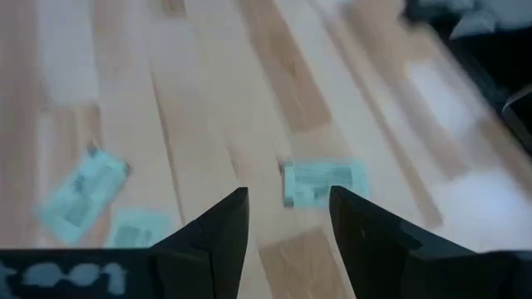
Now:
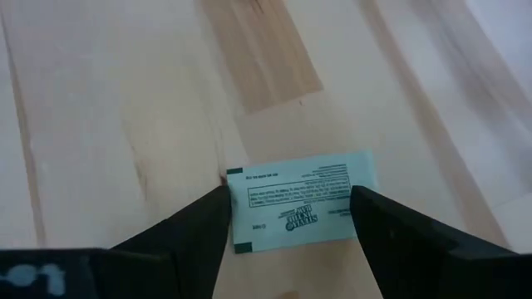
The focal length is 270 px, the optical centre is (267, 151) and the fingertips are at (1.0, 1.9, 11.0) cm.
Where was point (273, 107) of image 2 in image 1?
[307, 131]
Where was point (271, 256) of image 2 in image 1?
[304, 211]
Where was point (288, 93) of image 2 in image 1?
[314, 124]
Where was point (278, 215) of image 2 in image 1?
[310, 188]
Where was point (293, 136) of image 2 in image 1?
[318, 148]
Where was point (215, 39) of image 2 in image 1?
[273, 92]
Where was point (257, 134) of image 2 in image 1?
[298, 145]
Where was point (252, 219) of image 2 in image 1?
[295, 188]
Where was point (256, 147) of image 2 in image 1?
[298, 152]
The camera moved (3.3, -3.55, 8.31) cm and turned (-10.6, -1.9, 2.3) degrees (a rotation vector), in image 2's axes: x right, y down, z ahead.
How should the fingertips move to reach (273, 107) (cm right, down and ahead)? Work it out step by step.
In image 1: (307, 131)
Lens distortion: small
Without the rotation = (307, 131) rotated by (10.6, 1.9, -2.3) degrees = (316, 77)
Shift in x = 316 − 273 = 43 px
Pixels from centre = 316 − 267 = 49 px
Depth = (focal length × move right − pixels from centre × move ahead) ÷ shift = (270 × 3.3 − 49 × 8.31) ÷ 43 = (891 − 407.19) ÷ 43 = 483.81 ÷ 43 = 11.3 cm
Right of the camera = (x − centre x) × depth ÷ focal length = (273 − 267) × 11.3 ÷ 270 = 0.3 cm
Down from the camera = (y − centre y) × depth ÷ focal length = (107 − 151) × 11.3 ÷ 270 = -1.8 cm
From the fingertips = (right, down, depth) − fingertips = (0.3, -1.8, 11.3) − (1.0, 1.9, 11.0) = (-0.7, -3.7, 0.3) cm
Would the fingertips close on that exact spot? no
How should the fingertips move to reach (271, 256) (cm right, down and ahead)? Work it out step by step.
In image 1: (304, 211)
Lens distortion: small
Without the rotation = (304, 211) rotated by (10.6, 1.9, -2.3) degrees = (314, 159)
Shift in y = 159 − 256 = -97 px
Pixels from centre = 159 − 151 = 8 px
Depth = (focal length × move down − pixels from centre × move ahead) ÷ shift = (270 × (-3.55) − 8 × 8.31) ÷ (-97) = (-958.5 − 66.48) ÷ (-97) = -1024.98 ÷ (-97) = 10.6 cm
Right of the camera = (x − centre x) × depth ÷ focal length = (271 − 267) × 10.6 ÷ 270 = 0.2 cm
Down from the camera = (y − centre y) × depth ÷ focal length = (256 − 151) × 10.6 ÷ 270 = 4.1 cm
From the fingertips = (right, down, depth) − fingertips = (0.2, 4.1, 10.6) − (1.0, 1.9, 11.0) = (-0.8, 2.2, -0.4) cm
Would the fingertips close on that exact spot? no
